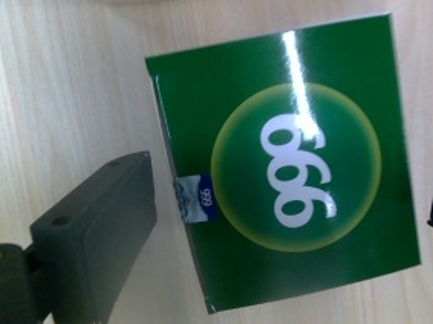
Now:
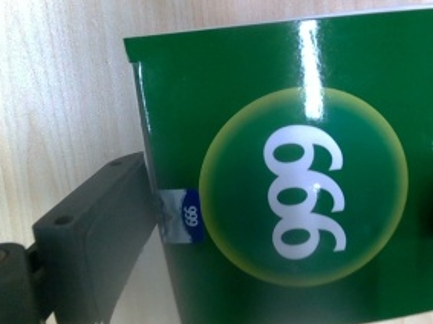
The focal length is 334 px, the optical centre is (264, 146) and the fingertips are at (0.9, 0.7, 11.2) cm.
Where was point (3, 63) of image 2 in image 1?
[29, 98]
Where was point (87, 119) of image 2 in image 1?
[104, 141]
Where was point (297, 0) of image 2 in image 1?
[278, 23]
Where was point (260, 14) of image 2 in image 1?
[248, 34]
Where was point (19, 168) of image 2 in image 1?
[43, 188]
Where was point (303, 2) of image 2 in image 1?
[283, 23]
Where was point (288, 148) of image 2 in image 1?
[280, 133]
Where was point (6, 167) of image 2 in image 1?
[32, 188]
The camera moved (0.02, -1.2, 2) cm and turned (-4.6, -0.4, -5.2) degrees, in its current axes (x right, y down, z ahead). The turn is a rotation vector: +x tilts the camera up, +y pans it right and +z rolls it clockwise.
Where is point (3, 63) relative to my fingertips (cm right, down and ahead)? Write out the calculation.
In image 1: (29, 98)
Lens distortion: small
Without the rotation = (29, 98) rotated by (4.6, 0.4, 5.2) degrees = (35, 49)
Shift in x = 35 - 3 = 32 px
Pixels from centre = 35 - 264 = -229 px
Depth = (focal length * move right - pixels from centre * move ahead) / shift = (334 * 0.02 - (-229) * 2) / 32 = (6.68 - (-458)) / 32 = 464.68 / 32 = 14.5 cm
Right of the camera = (x - centre x) * depth / focal length = (3 - 264) * 14.5 / 334 = -11.3 cm
Down from the camera = (y - centre y) * depth / focal length = (63 - 146) * 14.5 / 334 = -3.6 cm
Offset = (right, down, depth) - fingertips = (-11.3, -3.6, 14.5) - (0.9, 0.7, 11.2) = (-12.2, -4.3, 3.3) cm
Between the fingers? no
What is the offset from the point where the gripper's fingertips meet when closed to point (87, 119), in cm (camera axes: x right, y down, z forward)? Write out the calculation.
In image 1: (104, 141)
Lens distortion: small
Without the rotation = (104, 141) rotated by (4.6, 0.4, 5.2) degrees = (108, 100)
Shift in x = 108 - 87 = 21 px
Pixels from centre = 108 - 264 = -156 px
Depth = (focal length * move right - pixels from centre * move ahead) / shift = (334 * 0.02 - (-156) * 2) / 21 = (6.68 - (-312)) / 21 = 318.68 / 21 = 15.2 cm
Right of the camera = (x - centre x) * depth / focal length = (87 - 264) * 15.2 / 334 = -8.1 cm
Down from the camera = (y - centre y) * depth / focal length = (119 - 146) * 15.2 / 334 = -1.2 cm
Offset = (right, down, depth) - fingertips = (-8.1, -1.2, 15.2) - (0.9, 0.7, 11.2) = (-9.0, -1.9, 4.0) cm
Between the fingers? no
